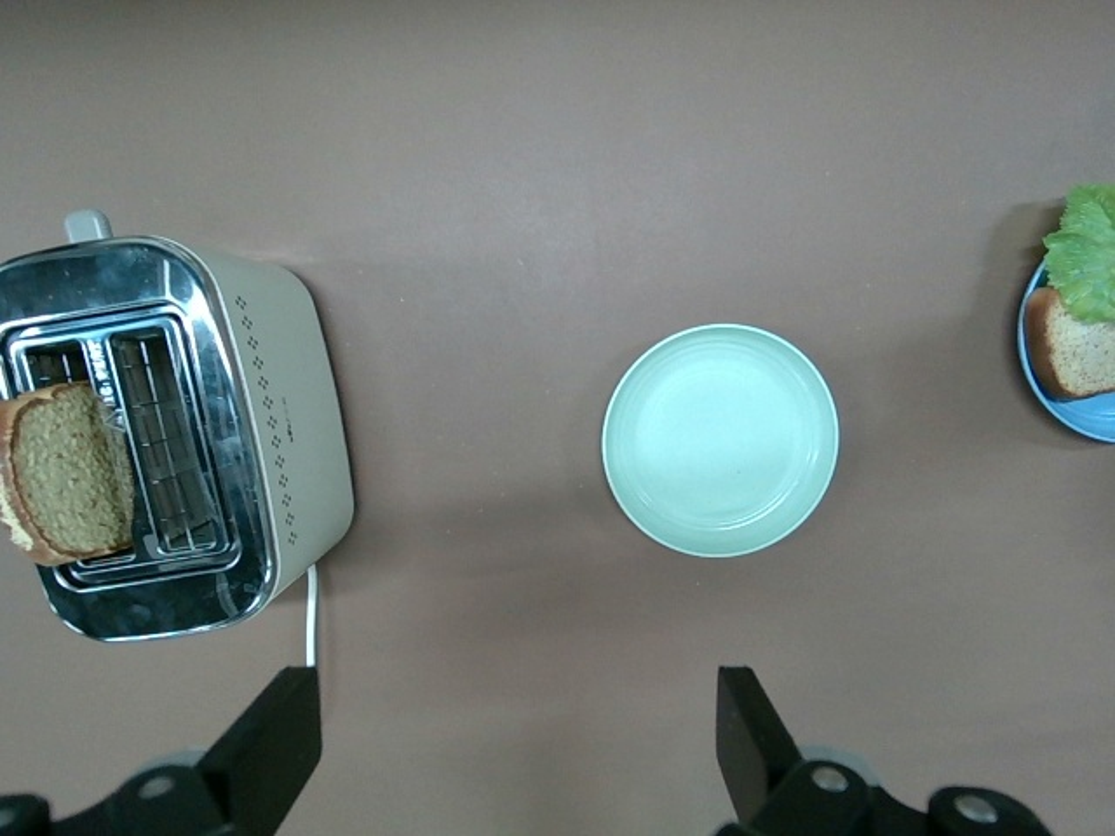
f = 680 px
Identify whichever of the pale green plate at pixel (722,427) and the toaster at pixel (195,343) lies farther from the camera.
the pale green plate
